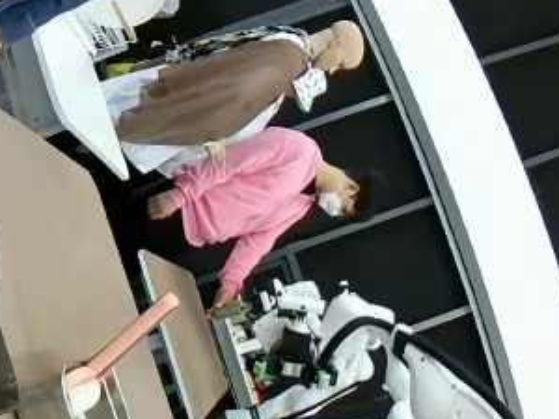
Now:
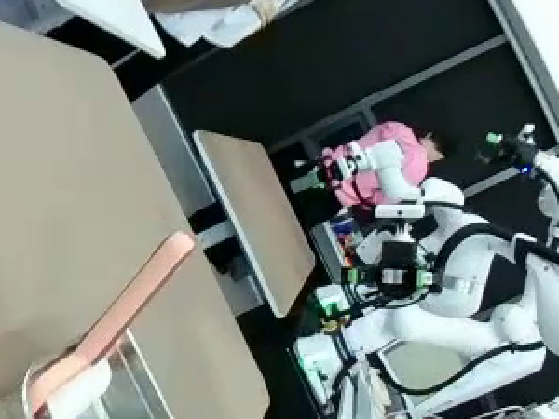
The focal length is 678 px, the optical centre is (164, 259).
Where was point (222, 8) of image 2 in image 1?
[179, 146]
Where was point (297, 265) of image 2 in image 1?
[213, 382]
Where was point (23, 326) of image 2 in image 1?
[40, 351]
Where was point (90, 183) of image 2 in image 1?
[79, 265]
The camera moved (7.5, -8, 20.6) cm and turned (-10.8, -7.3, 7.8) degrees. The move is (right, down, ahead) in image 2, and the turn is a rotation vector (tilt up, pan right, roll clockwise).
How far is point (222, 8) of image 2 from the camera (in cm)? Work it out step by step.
Same point in image 1: (179, 146)
Lens distortion: too large to triangulate
Estimated depth ≈ 185.0 cm
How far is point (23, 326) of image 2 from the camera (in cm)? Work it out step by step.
Same point in image 1: (40, 351)
Lens distortion: small
With the camera's turn undone = (40, 351) rotated by (10.8, 7.3, -7.8) degrees = (133, 232)
Parallax in x = 133 − 23 = 110 px
Pixels from centre = 133 − 164 = -31 px
Depth = (focal length × move right − pixels from centre × move ahead) ÷ parallax = (678 × 7.5 − (-31) × 20.6) ÷ 110 = (5085 − (-638.6)) ÷ 110 = 5723.6 ÷ 110 = 52.0 cm
